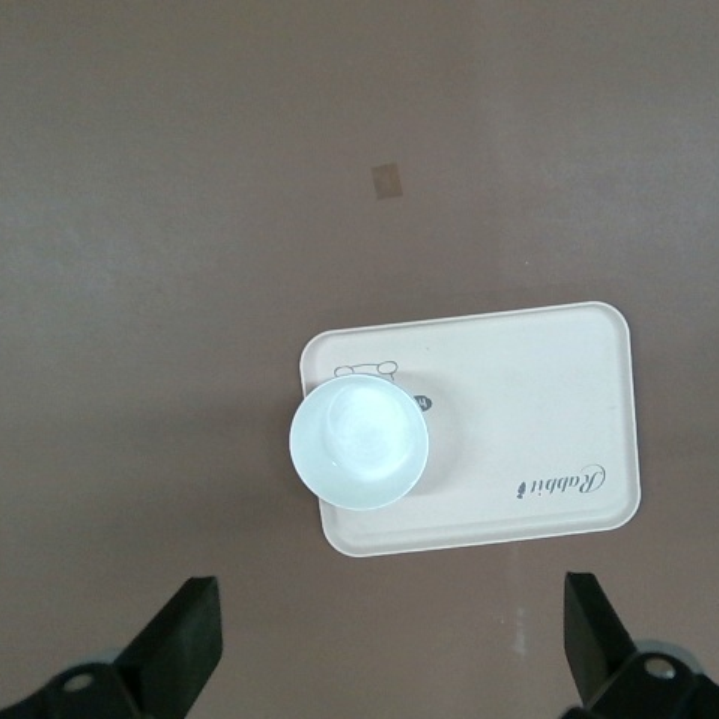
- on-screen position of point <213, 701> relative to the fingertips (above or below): Below.
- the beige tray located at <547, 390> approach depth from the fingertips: 38.3cm.
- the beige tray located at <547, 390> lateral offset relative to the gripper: Right by 11.8cm.
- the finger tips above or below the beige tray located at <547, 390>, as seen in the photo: Below.
